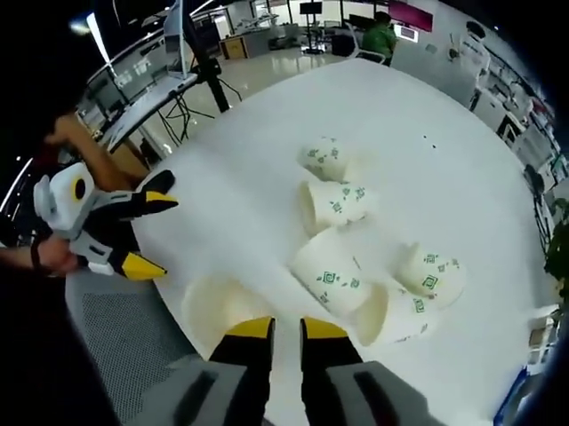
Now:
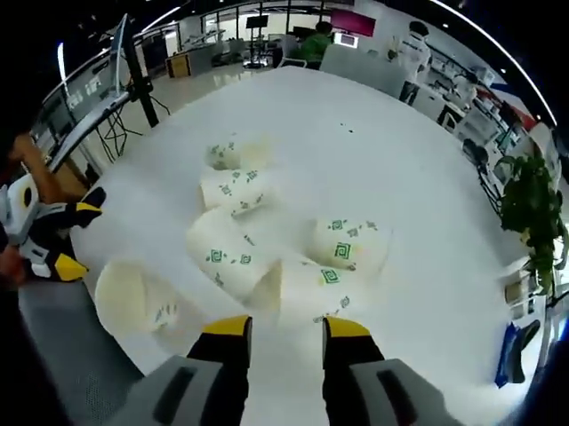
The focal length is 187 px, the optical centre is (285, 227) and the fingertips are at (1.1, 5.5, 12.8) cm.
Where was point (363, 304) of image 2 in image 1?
[435, 331]
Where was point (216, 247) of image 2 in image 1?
[330, 269]
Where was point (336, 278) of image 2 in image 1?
[423, 307]
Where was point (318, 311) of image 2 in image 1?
[403, 334]
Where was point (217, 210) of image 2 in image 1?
[331, 230]
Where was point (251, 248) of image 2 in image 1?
[359, 271]
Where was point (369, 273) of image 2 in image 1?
[444, 304]
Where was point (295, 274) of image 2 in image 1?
[396, 303]
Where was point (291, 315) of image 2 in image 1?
[383, 337]
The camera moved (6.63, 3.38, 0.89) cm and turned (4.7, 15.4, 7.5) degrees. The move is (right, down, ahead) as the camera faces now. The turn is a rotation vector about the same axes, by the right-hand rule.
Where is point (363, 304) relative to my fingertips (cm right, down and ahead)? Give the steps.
Match in image 1: (435, 331)
Lens distortion: too large to triangulate
Depth ≈ 16.7 cm
Right of the camera ≈ 8.0 cm
Down from the camera ≈ 7.8 cm
Offset = (right, down, depth) − fingertips = (8.0, 7.8, 16.7) − (1.1, 5.5, 12.8) = (6.9, 2.3, 3.9) cm
Between the fingers? no
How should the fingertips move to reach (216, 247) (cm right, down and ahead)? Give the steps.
Match in image 1: (330, 269)
Lens distortion: too large to triangulate
Depth ≈ 16.6 cm
Right of the camera ≈ -6.4 cm
Down from the camera ≈ 1.9 cm
Offset = (right, down, depth) − fingertips = (-6.4, 1.9, 16.6) − (1.1, 5.5, 12.8) = (-7.5, -3.6, 3.8) cm
Between the fingers? no
